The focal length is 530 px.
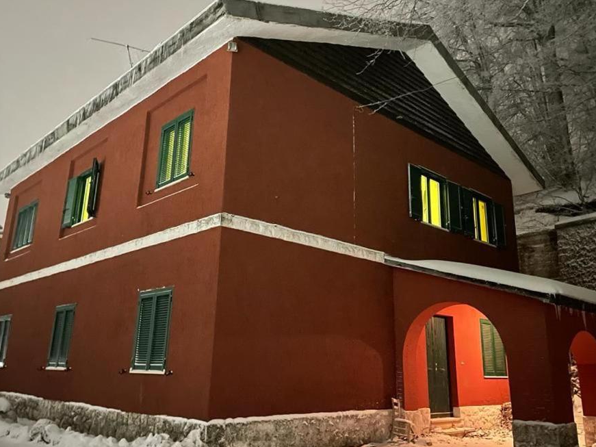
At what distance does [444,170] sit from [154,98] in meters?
6.30

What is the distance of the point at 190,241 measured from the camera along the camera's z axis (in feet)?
24.7

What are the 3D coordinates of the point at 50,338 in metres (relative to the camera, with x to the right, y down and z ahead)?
(-4.75, 2.21, 10.32)

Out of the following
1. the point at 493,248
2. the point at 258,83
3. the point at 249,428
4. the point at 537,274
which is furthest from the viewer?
the point at 537,274

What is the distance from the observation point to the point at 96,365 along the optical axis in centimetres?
874

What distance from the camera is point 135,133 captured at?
9.60 metres

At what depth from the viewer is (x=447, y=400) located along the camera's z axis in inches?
417

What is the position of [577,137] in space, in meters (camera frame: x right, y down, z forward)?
(9.73, -3.00, 18.38)

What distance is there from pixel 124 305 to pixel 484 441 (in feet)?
21.1

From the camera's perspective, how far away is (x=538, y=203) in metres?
17.3

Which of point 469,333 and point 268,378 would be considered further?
point 469,333

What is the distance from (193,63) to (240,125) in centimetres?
164

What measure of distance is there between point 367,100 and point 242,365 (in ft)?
18.2

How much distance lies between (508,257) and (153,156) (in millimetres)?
8929

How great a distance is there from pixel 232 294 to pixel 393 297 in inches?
142

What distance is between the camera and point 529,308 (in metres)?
7.51

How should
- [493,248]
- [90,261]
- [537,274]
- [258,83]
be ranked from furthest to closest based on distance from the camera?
1. [537,274]
2. [493,248]
3. [90,261]
4. [258,83]

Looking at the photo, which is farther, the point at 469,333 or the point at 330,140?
the point at 469,333

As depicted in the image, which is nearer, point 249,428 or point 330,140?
point 249,428

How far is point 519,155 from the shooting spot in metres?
13.2

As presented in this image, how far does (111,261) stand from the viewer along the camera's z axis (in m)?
9.13

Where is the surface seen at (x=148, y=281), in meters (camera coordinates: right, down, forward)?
(-2.26, 0.88, 8.12)

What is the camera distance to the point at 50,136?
461 inches
